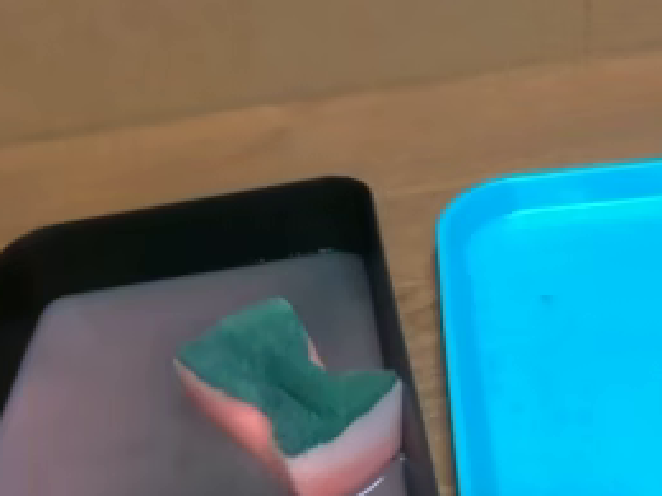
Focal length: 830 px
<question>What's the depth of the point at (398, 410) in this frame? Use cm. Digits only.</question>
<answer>30</answer>
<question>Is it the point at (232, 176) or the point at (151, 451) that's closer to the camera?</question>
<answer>point at (151, 451)</answer>
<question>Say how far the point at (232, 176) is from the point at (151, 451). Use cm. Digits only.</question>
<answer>23</answer>
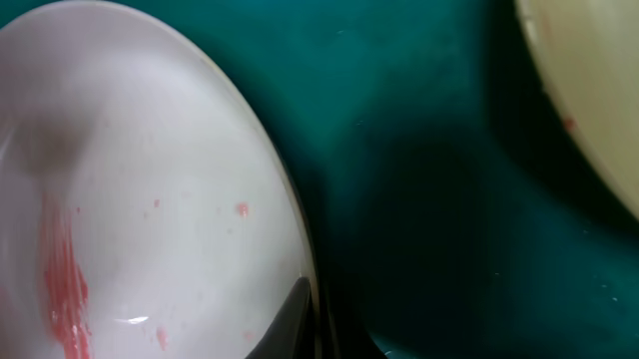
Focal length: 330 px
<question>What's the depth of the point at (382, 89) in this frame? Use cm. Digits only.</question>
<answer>9</answer>
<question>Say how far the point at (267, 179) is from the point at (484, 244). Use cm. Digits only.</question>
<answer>7</answer>
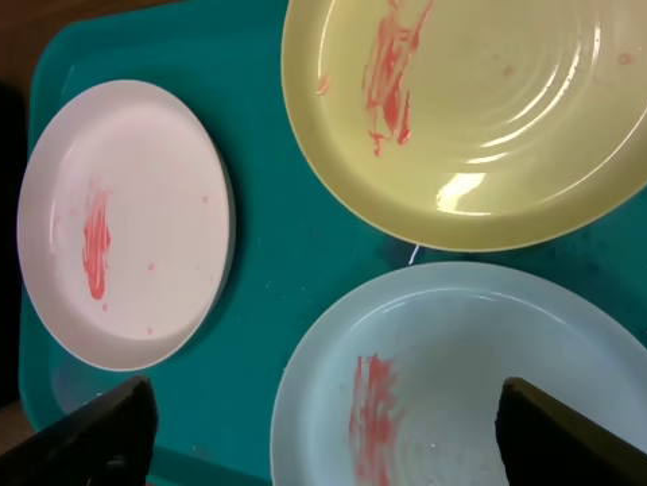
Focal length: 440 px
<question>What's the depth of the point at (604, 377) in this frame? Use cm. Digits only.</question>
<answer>18</answer>
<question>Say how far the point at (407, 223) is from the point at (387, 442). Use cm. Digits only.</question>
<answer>11</answer>
